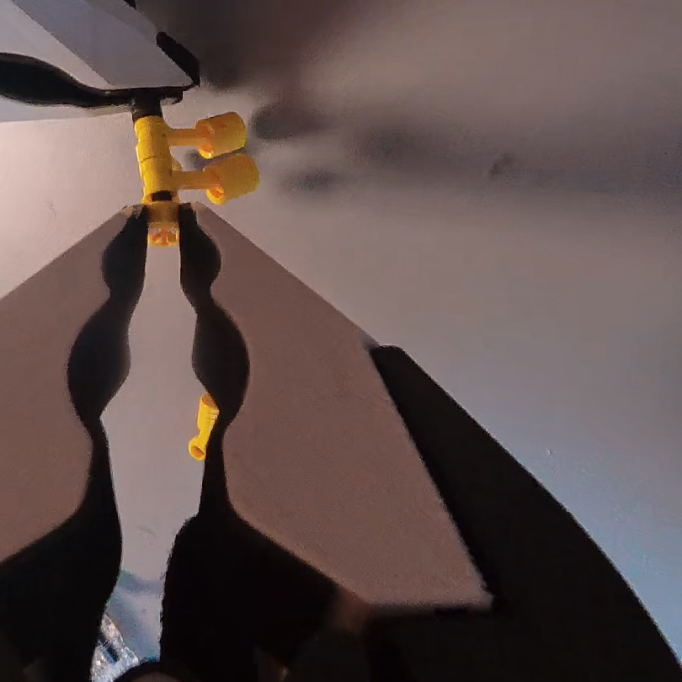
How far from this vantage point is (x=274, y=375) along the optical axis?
0.092 metres

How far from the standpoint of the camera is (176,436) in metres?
0.219

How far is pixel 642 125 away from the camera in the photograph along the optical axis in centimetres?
15.5

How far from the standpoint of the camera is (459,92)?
0.521 ft

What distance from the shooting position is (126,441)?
0.227m

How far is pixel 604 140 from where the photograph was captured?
157mm

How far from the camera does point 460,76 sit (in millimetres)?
157

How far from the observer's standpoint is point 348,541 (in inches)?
2.92

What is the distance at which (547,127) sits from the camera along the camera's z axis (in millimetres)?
158
